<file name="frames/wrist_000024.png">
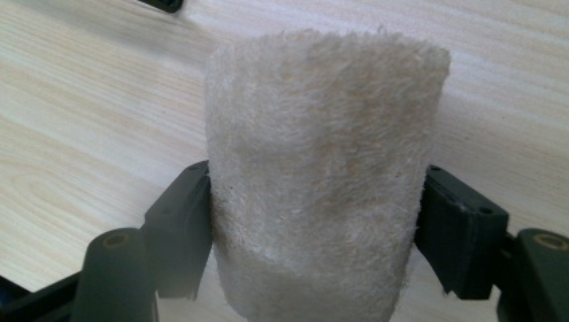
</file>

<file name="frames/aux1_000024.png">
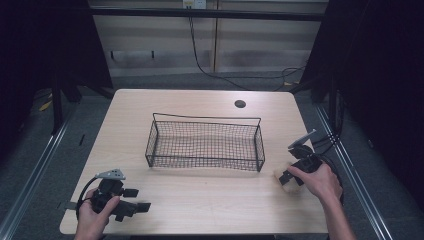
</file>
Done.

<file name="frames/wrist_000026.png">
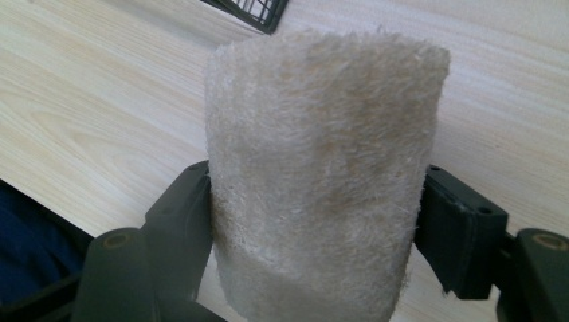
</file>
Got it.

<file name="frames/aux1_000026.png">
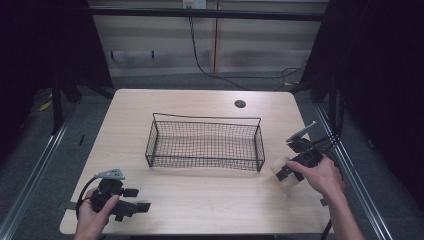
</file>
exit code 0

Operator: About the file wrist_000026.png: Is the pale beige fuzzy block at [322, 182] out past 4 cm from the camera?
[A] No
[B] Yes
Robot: [B]
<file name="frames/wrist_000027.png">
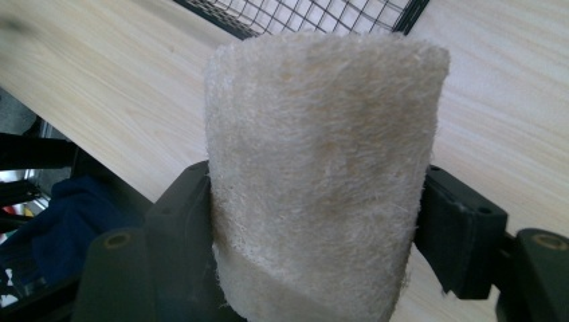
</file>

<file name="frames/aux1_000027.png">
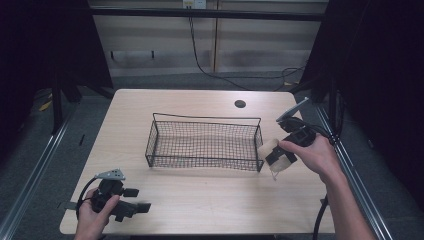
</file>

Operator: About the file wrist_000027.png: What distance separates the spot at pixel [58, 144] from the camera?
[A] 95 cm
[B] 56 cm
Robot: [B]
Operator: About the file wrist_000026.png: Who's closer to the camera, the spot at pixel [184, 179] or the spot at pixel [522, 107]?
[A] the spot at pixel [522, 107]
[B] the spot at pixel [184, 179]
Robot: [B]
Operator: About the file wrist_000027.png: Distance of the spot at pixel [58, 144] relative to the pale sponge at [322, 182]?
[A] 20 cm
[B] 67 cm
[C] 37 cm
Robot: [B]
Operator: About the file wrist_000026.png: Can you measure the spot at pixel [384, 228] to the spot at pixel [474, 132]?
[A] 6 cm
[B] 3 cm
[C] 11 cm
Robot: [C]
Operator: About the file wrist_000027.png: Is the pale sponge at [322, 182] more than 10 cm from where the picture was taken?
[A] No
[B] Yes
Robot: [A]
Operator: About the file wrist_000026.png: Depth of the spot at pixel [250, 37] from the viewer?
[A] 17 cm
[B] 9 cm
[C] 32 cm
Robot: [A]
